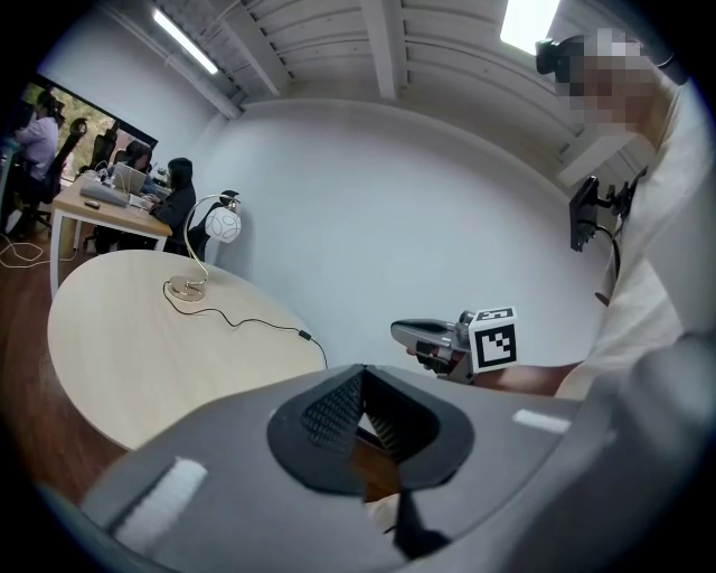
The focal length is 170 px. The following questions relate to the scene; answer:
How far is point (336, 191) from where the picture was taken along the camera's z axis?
1.25 m

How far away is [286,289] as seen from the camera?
50.37 inches

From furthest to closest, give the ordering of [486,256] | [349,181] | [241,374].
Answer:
[349,181], [486,256], [241,374]

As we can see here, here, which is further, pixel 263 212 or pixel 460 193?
pixel 263 212

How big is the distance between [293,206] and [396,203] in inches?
33.68

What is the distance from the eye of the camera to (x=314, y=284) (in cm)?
123.4

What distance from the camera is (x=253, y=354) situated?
1.536 ft

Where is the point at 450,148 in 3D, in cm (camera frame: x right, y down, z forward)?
(76.1, -115.9, 110.2)

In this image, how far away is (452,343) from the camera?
0.23 meters

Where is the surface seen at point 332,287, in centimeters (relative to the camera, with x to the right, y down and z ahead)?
(-19.9, 1.7, 120.7)

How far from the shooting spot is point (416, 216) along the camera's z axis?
1.12 m

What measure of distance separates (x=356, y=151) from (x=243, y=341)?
1589mm

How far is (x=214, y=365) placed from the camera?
0.33 metres

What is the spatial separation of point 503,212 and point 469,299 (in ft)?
2.45

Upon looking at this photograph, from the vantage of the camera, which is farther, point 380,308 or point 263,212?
point 263,212

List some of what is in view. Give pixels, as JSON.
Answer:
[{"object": "lamp", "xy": [223, 227]}]

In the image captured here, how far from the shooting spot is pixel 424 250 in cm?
110.2

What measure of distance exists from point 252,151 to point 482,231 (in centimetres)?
253.6
